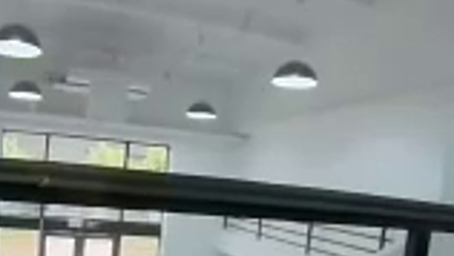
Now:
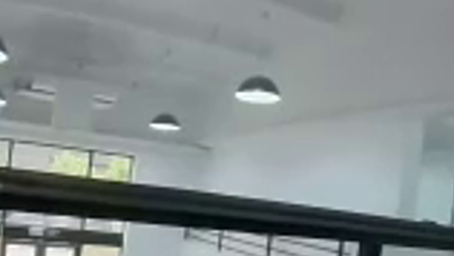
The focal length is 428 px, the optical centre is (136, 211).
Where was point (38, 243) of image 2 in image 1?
[77, 235]
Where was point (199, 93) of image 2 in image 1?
[235, 81]
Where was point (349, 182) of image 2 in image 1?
[390, 167]
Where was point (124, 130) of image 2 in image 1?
[160, 120]
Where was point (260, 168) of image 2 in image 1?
[298, 154]
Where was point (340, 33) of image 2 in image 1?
[377, 14]
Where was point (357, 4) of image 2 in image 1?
out of view
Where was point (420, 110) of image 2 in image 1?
out of view
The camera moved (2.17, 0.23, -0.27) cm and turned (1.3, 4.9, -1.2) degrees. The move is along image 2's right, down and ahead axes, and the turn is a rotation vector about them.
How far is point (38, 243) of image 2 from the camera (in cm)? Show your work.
In image 1: (77, 235)
Lens distortion: small
Without the rotation = (77, 235) rotated by (-1.3, -4.9, 1.2) degrees = (38, 244)
Disparity in y = 244 - 243 = 1 px, too small to triangulate
Estimated depth: about 643.6 cm
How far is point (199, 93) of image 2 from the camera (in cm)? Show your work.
In image 1: (235, 81)
Lens distortion: small
Without the rotation = (235, 81) rotated by (-1.3, -4.9, 1.2) degrees = (199, 95)
Disparity in y = 95 - 93 = 2 px, too small to triangulate
Estimated depth: about 679.6 cm
